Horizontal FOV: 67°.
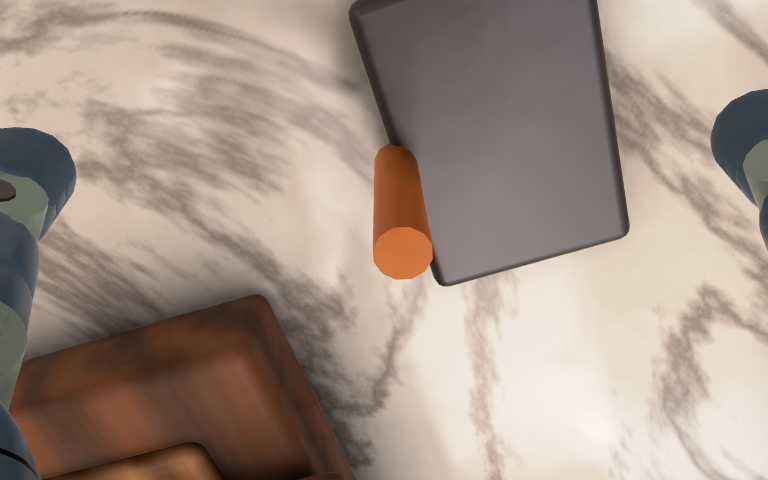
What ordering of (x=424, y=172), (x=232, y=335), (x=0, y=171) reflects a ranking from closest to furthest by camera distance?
(x=0, y=171), (x=424, y=172), (x=232, y=335)

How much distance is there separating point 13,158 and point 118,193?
0.184 meters

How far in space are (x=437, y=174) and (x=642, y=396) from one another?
19.7 cm

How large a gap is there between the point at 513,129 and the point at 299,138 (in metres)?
0.095

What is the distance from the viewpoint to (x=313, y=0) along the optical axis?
0.236 meters

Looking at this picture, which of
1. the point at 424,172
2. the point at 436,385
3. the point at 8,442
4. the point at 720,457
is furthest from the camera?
the point at 720,457

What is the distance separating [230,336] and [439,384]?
127mm

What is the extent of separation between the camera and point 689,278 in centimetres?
29.8

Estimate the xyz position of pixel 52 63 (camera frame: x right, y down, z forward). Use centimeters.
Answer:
(-14.1, -7.5, 24.7)

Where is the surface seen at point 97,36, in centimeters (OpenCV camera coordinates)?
(-12.0, -8.5, 24.2)

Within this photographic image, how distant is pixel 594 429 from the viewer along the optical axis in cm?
34.5

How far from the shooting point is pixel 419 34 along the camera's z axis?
214 mm

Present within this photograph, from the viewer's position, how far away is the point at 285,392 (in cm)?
28.1

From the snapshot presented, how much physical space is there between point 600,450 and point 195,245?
0.266m

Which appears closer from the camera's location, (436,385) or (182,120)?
(182,120)

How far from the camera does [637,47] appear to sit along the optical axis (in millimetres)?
246

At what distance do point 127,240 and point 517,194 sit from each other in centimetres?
18.8

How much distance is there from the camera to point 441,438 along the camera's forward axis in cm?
34.7

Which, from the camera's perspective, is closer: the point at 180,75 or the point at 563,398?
the point at 180,75

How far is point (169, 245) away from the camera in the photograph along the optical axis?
287 millimetres

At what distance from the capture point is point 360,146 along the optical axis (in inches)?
10.41

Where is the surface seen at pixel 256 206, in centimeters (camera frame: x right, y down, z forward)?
(-6.1, -1.6, 27.7)
